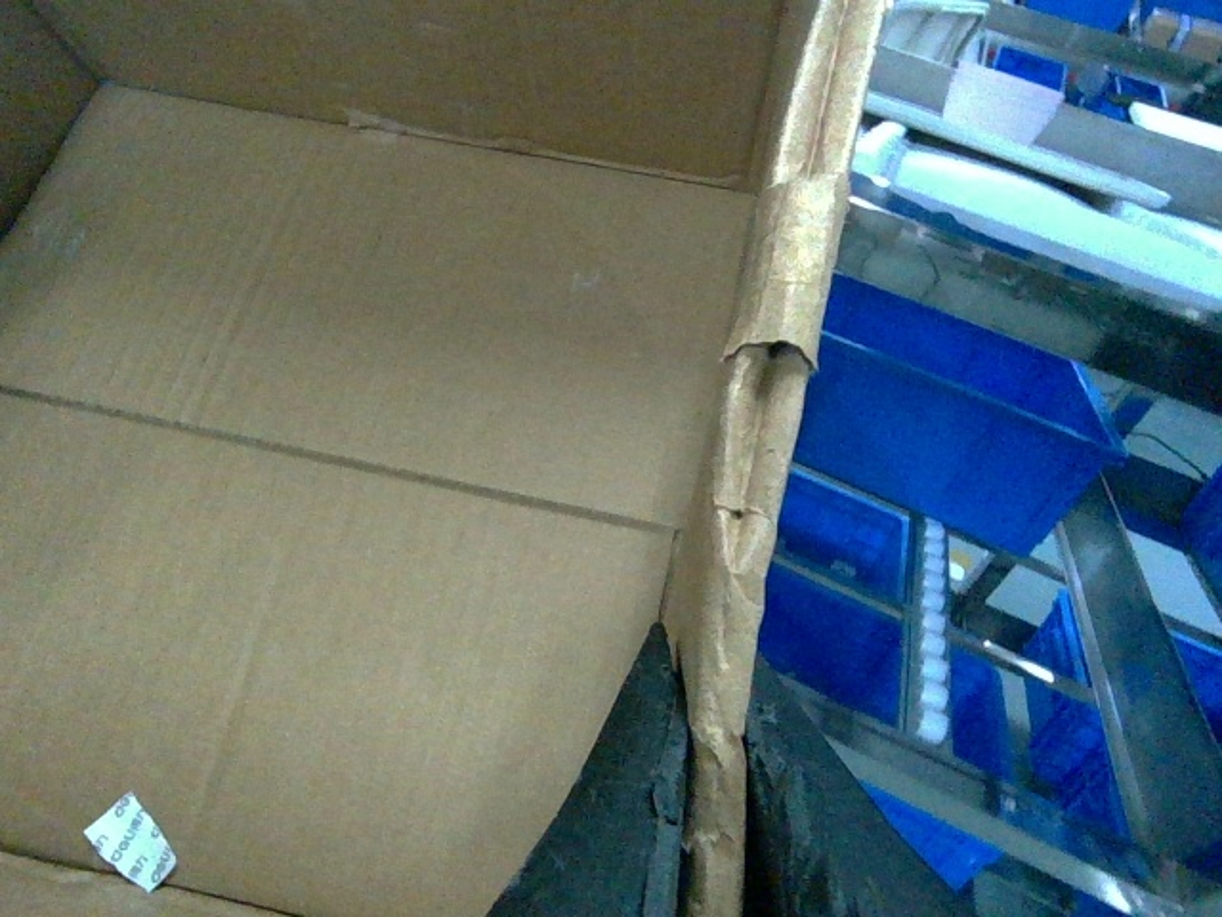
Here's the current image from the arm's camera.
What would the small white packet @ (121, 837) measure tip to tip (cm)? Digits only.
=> 2.8
